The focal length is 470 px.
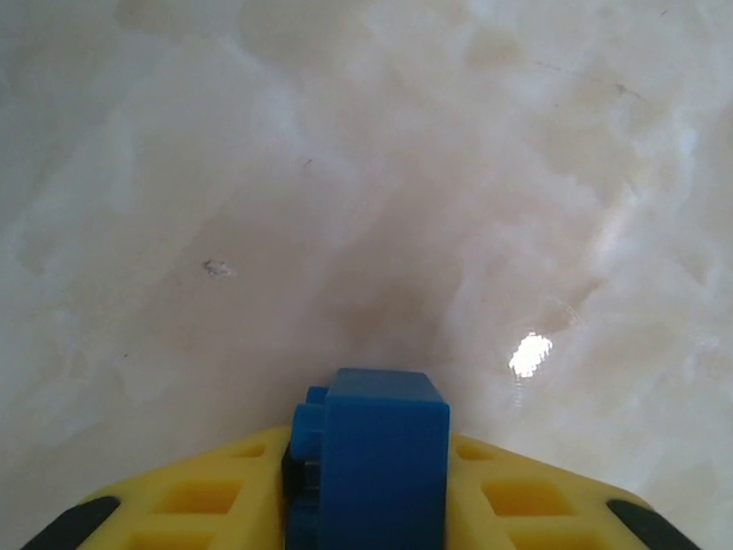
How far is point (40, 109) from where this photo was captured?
0.094 metres

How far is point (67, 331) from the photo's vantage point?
0.305 ft

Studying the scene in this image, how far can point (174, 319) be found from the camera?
96mm

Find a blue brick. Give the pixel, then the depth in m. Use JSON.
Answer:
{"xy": [384, 448], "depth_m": 0.071}

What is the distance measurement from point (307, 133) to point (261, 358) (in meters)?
0.050

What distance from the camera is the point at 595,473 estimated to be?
0.361 feet

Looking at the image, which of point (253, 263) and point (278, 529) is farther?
point (253, 263)

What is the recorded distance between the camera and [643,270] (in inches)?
4.49

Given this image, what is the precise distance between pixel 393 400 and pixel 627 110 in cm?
9.5

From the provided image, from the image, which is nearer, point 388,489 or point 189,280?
point 388,489

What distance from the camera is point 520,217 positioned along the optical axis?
0.359 feet

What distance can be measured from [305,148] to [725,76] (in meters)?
0.109

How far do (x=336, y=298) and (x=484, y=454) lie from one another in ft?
0.143

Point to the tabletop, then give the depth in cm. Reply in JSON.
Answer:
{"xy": [344, 172], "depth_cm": 10.3}

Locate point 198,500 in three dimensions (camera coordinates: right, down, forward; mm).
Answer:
(-26, 35, 70)

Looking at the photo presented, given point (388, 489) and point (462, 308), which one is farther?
point (462, 308)

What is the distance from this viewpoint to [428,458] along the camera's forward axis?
0.233ft

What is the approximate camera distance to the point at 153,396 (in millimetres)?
95

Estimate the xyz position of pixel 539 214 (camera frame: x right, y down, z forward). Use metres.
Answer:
(0.041, -0.014, 0.110)
